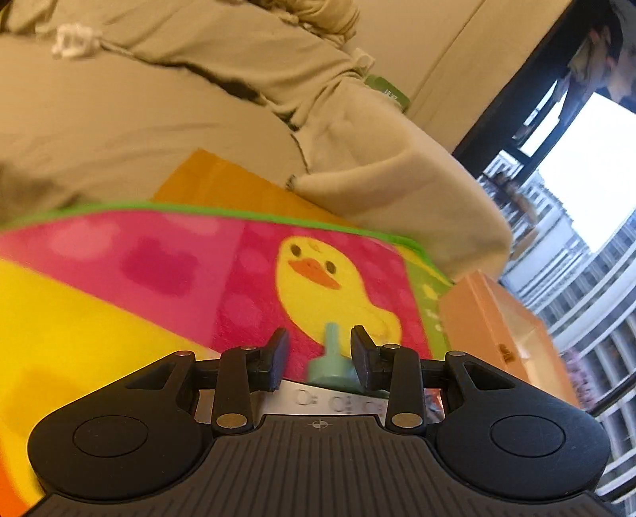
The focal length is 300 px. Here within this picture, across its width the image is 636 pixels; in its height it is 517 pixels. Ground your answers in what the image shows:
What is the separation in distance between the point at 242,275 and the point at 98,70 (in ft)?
2.063

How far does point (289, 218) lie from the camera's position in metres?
0.284

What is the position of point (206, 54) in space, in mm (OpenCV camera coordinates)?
(-315, -582, 640)

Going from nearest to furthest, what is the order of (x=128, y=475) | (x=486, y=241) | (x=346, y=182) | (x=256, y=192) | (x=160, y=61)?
(x=128, y=475) < (x=256, y=192) < (x=346, y=182) < (x=486, y=241) < (x=160, y=61)

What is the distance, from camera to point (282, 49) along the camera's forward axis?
2.216 feet

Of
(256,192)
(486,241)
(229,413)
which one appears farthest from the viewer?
(486,241)

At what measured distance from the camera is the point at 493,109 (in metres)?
0.576

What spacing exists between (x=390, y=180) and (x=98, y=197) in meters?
0.344

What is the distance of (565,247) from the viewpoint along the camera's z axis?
185.9 cm

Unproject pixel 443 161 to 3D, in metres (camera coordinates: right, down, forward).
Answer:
(0.159, -0.128, 0.340)

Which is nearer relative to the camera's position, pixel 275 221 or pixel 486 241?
pixel 275 221

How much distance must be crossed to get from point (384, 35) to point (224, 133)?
0.811 metres

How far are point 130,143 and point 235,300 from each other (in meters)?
0.328

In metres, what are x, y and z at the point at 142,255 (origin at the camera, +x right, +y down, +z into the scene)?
(-0.105, -0.004, 0.155)

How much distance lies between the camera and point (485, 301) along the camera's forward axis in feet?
0.879

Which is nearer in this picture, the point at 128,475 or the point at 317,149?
the point at 128,475

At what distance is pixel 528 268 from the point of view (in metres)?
2.099

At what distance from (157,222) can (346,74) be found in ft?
2.566

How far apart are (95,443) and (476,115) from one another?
0.809 metres

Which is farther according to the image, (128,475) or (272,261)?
(272,261)

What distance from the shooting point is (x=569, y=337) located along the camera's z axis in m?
1.627

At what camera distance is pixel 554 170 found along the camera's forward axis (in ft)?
6.429

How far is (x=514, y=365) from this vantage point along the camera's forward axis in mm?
205
